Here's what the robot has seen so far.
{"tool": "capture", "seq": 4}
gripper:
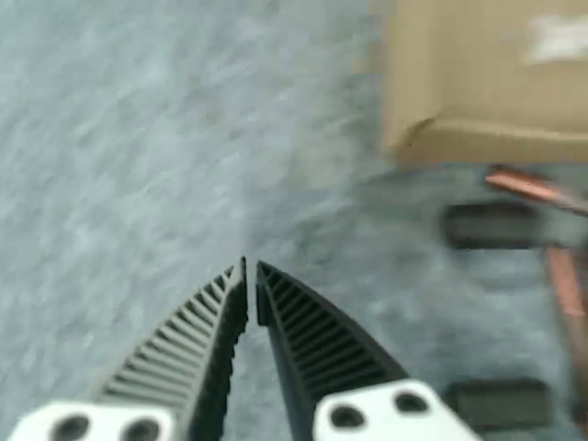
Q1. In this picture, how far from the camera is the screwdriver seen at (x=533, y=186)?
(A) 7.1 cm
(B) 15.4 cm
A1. (B) 15.4 cm

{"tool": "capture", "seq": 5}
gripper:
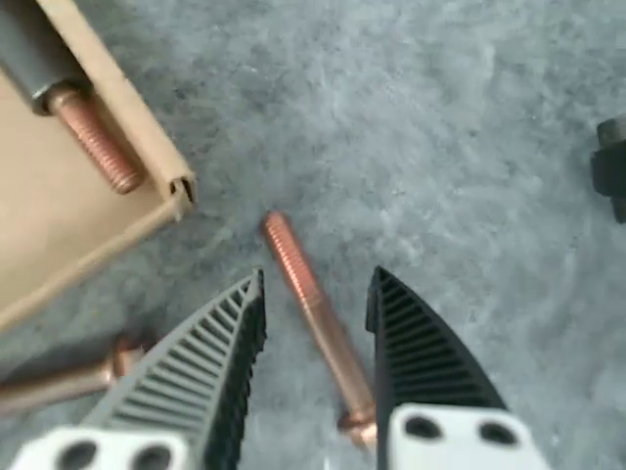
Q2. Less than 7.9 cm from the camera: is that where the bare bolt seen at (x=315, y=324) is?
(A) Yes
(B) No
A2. (B) No

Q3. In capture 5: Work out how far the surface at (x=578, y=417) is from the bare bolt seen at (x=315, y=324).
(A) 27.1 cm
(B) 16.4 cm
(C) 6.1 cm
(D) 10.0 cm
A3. (D) 10.0 cm

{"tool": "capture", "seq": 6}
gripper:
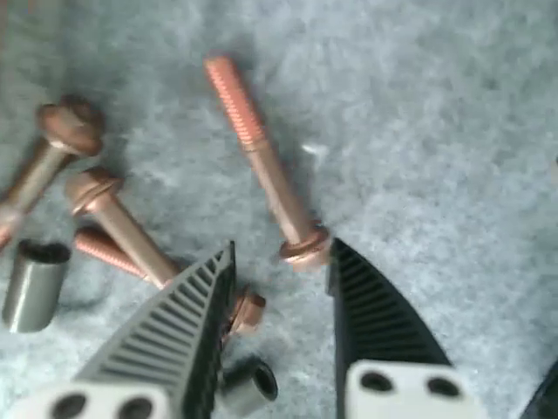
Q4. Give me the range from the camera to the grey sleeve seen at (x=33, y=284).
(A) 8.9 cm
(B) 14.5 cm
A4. (B) 14.5 cm

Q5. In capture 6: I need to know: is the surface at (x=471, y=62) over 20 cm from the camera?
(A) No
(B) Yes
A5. (A) No

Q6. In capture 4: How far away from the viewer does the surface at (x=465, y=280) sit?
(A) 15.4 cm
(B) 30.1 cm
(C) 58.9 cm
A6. (A) 15.4 cm

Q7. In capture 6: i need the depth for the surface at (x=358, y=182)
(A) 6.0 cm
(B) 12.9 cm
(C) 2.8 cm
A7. (B) 12.9 cm

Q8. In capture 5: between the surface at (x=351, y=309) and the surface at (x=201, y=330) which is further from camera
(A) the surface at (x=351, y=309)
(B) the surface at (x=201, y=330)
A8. (A) the surface at (x=351, y=309)

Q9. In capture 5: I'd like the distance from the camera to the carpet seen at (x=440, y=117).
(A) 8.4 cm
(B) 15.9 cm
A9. (B) 15.9 cm

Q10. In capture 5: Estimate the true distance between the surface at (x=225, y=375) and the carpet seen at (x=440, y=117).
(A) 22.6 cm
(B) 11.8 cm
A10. (B) 11.8 cm

